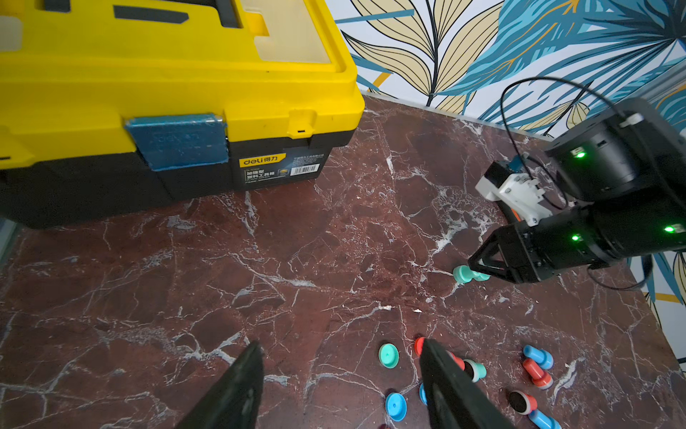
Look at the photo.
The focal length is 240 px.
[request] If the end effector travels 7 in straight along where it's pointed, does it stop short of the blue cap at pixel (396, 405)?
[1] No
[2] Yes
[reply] [1] No
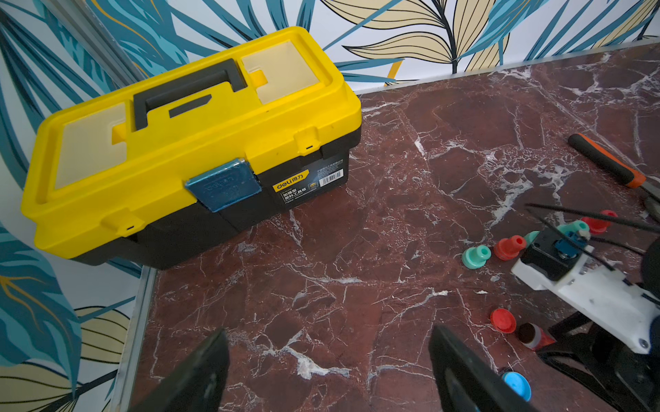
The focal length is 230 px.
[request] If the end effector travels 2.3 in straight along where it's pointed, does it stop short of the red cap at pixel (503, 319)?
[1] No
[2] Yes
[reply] [2] Yes
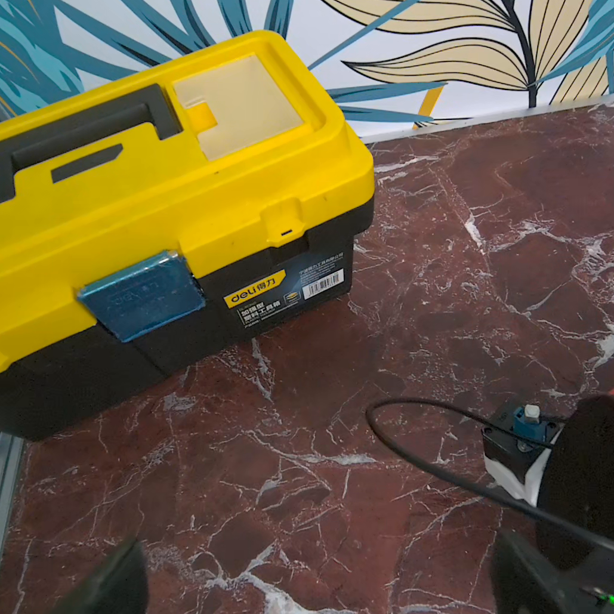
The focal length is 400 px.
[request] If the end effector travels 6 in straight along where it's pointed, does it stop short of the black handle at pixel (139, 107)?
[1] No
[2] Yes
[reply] [2] Yes
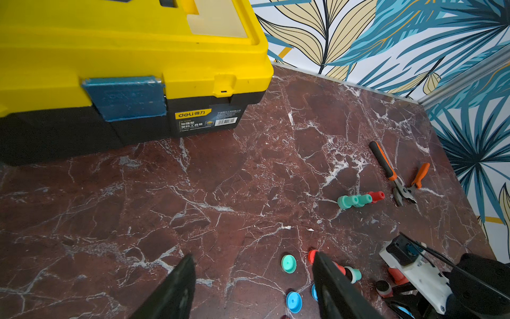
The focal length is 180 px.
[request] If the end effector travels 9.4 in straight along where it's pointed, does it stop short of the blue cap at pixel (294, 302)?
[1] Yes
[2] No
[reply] [2] No
